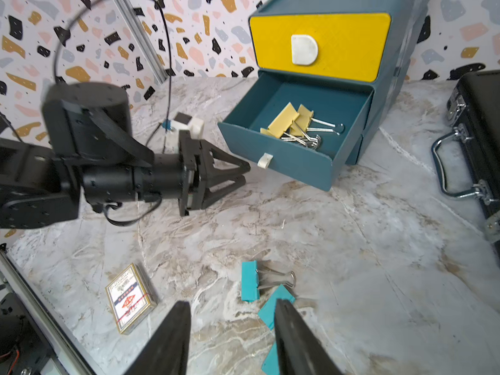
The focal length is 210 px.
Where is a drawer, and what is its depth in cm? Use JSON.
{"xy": [349, 37], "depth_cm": 24.3}
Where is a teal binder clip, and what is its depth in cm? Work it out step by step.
Location: (253, 284)
Opposite edges: (241, 281), (295, 281)
Apparent size = 295 - 241 = 54 px
Real size ≈ 7.9 cm
Depth = focal length * real size / apparent size = 210 * 7.9 / 54 = 30.7 cm
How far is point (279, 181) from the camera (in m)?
0.413
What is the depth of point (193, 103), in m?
0.667
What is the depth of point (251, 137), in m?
0.313
